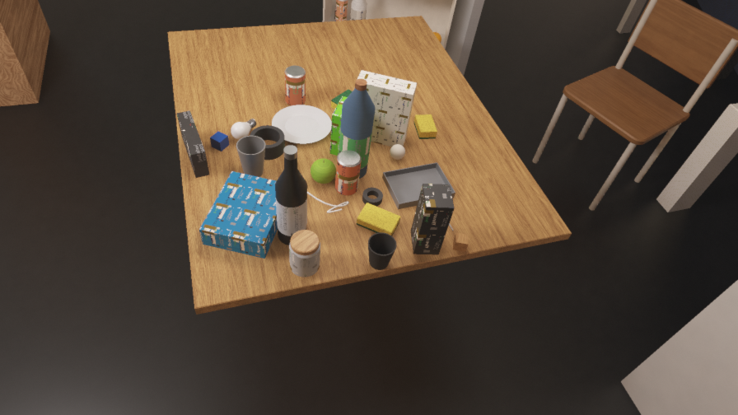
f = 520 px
### Looking at this photo, what's the depth of the block at pixel column 219, row 141?
1.51 meters.

### Find the depth of the can at pixel column 347, row 172.
1.39 meters.

### Camera-wise, the box at pixel column 432, row 218 or the spot at column 734, row 305, which is closer?
The box at pixel column 432, row 218.

